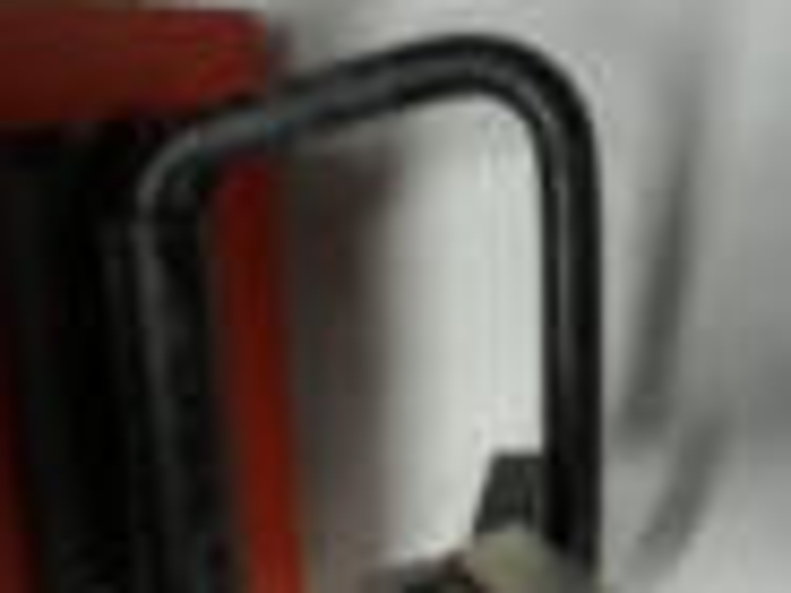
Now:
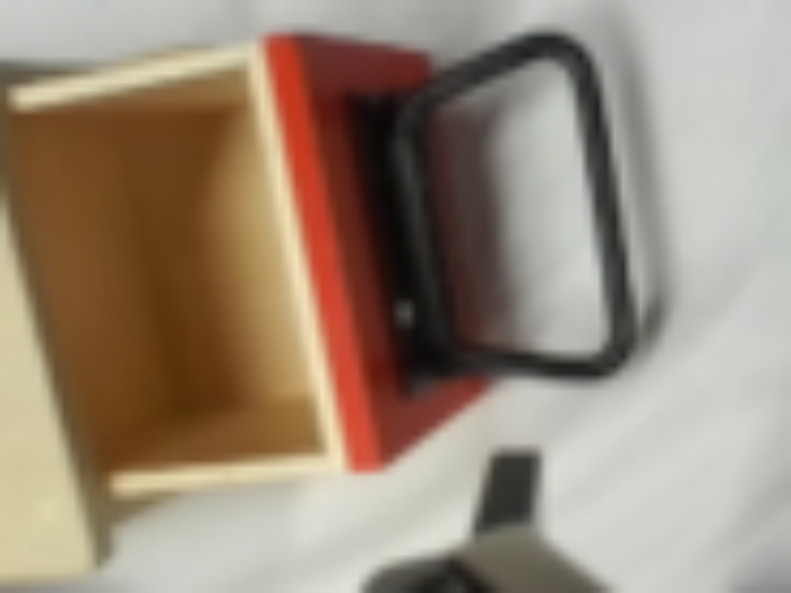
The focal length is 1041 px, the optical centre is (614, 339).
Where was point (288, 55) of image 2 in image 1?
moved
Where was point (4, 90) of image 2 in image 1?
out of view
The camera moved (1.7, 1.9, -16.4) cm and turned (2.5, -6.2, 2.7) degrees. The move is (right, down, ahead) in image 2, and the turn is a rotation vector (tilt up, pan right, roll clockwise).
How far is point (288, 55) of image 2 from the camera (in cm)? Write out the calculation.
Same point in image 1: it moved, so can't triangulate
Depth by eye ≈ 27.3 cm
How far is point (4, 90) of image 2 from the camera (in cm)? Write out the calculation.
Same point in image 1: out of view, so can't triangulate
Depth by eye ≈ 30.3 cm
